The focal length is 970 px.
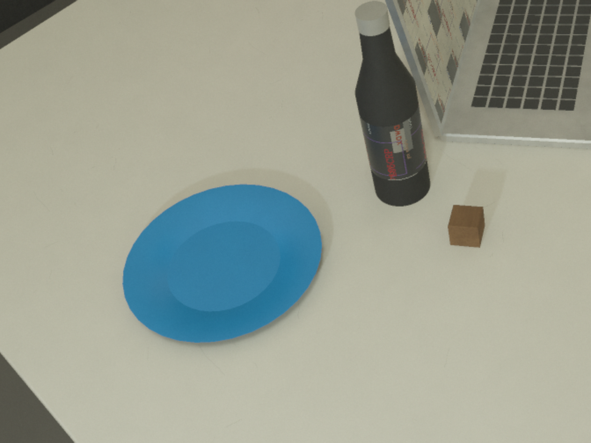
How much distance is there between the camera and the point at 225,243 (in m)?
1.04

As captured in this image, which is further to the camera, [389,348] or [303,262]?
[303,262]

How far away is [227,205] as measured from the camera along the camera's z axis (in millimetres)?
1076

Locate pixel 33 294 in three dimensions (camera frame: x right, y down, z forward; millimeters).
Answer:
(-288, 81, 1058)

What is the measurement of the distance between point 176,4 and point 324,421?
29.18 inches

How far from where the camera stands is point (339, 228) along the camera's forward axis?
1.03 meters

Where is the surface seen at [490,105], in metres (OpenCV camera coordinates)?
(0.218, -0.130, 1.094)

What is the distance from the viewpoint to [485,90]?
1112 mm

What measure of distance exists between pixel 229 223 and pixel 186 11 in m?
0.44

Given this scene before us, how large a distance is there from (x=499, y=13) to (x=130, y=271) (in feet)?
1.82

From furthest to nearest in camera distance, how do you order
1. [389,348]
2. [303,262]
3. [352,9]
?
[352,9], [303,262], [389,348]

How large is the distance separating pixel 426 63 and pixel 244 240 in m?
0.27

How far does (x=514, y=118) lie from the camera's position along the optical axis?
107.4 centimetres

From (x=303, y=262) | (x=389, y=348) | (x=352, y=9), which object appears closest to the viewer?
(x=389, y=348)

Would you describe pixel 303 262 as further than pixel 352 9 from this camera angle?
No

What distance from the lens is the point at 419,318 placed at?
3.057ft

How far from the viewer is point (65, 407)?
94.5 cm

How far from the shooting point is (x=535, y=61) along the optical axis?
112.9 centimetres

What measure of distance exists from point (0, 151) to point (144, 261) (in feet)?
1.08

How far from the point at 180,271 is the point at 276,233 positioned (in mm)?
110

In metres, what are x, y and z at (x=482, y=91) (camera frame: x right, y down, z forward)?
(0.212, -0.148, 1.112)

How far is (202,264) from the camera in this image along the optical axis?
40.63 inches

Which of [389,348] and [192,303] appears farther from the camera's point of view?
[192,303]
